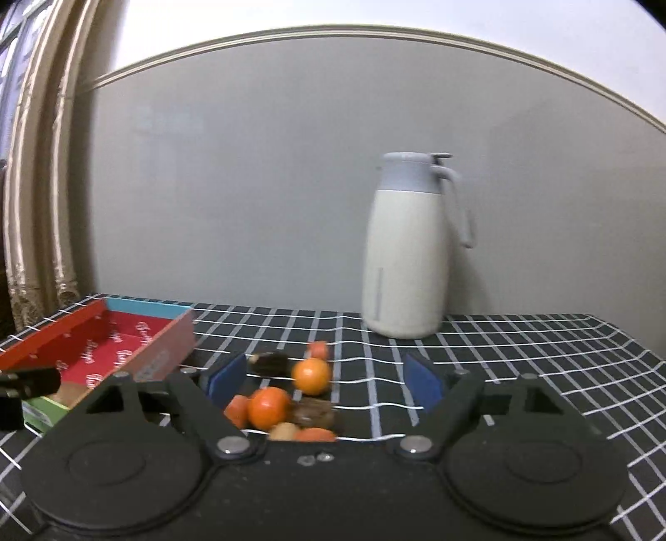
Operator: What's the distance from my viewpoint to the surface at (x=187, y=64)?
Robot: about 0.483 m
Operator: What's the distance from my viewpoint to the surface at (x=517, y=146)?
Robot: about 0.459 m
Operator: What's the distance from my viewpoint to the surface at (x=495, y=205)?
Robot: about 0.492 m
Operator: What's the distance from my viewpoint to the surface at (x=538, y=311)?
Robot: about 0.522 m
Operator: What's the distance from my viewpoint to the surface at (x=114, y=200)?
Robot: about 0.569 m
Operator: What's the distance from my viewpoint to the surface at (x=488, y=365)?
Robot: about 0.347 m
